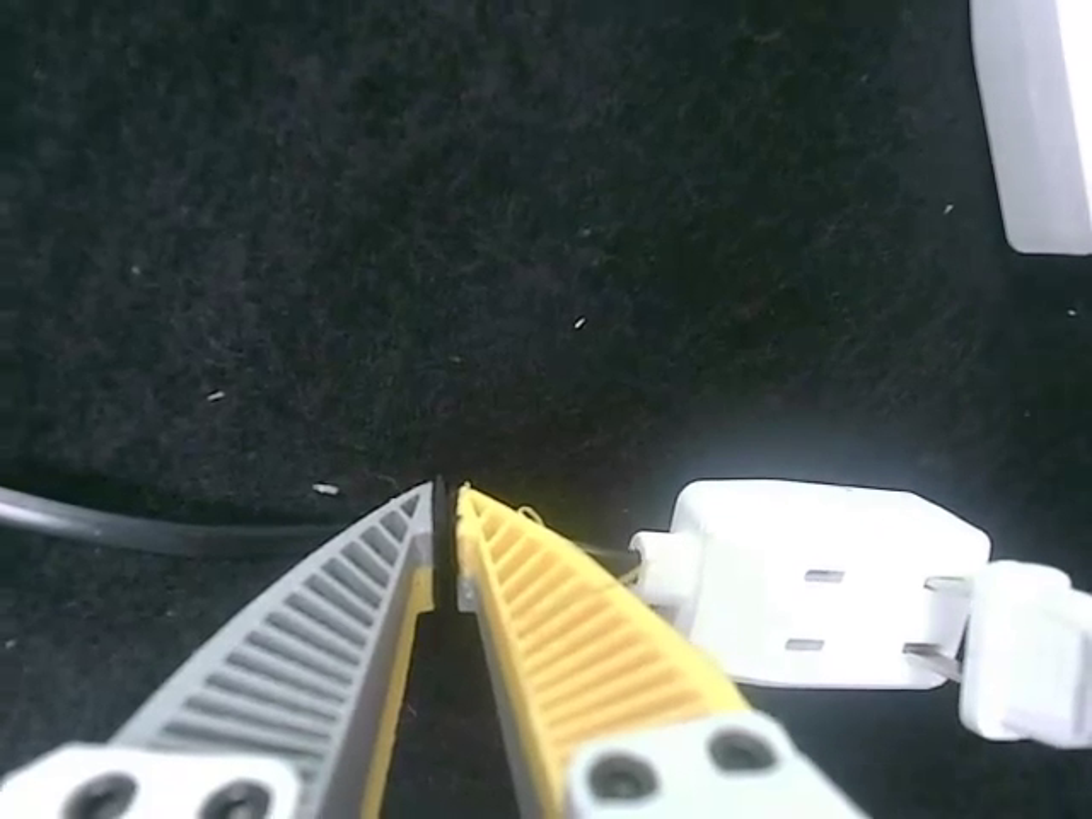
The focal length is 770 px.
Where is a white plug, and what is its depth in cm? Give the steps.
Position in the image: (1024, 652)
Edges: (1025, 563), (1025, 739)
Span in pixels = 739 - 563 = 176 px
True span ~ 2.3 cm
Depth = focal length * true span / span in pixels = 770 * 2.3 / 176 = 10.1 cm
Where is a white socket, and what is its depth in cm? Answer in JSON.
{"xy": [819, 586], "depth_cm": 11.3}
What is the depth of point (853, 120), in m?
0.117
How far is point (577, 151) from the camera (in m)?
0.110
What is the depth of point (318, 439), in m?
0.113
